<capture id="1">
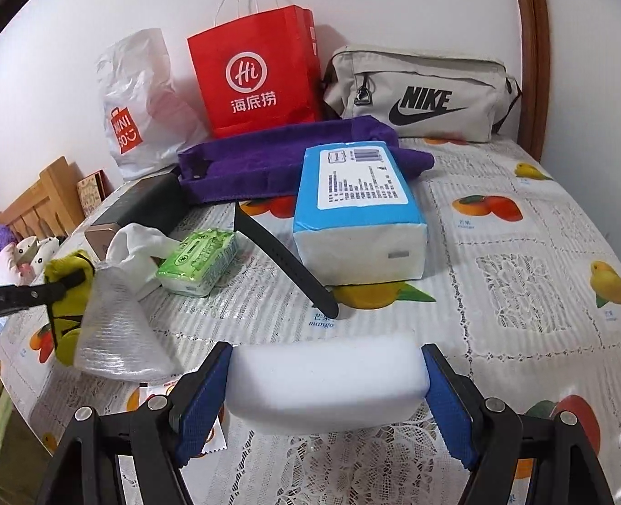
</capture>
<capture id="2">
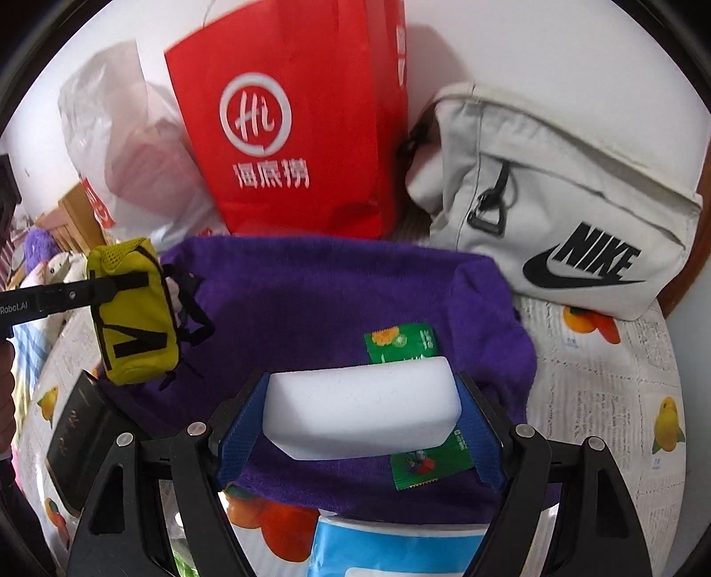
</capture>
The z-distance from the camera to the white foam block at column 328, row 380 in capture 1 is 4 inches.
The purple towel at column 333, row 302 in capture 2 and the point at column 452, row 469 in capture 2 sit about 7 inches from each other.
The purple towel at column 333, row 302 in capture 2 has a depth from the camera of 10 inches.
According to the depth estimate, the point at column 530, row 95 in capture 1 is 17 inches from the camera.
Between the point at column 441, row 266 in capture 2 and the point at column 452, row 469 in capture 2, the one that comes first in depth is the point at column 452, row 469 in capture 2.
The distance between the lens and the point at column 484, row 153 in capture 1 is 15 inches.
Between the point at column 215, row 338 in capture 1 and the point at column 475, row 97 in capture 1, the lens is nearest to the point at column 215, row 338 in capture 1.
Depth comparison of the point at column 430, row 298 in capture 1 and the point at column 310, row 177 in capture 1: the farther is the point at column 310, row 177 in capture 1.
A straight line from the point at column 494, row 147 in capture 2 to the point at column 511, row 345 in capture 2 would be 6 inches long.
